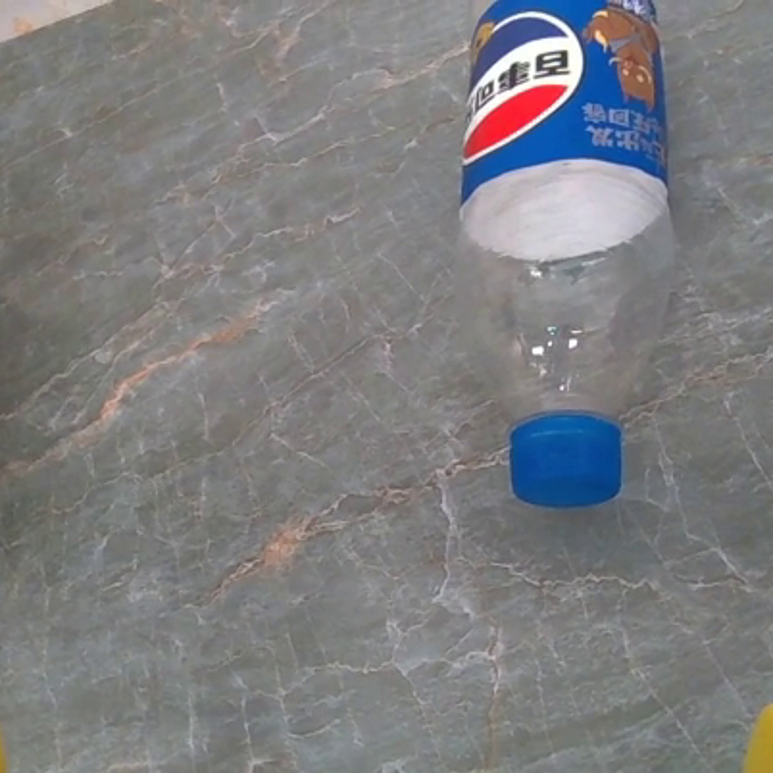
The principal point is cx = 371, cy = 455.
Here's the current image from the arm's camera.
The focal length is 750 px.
**Question:** What are the components, in cm, of the vector that starts at the fingertips and ends at the label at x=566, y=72? Use camera axes x right, y down, z forward.
**Answer:** [5.9, -15.1, 13.3]

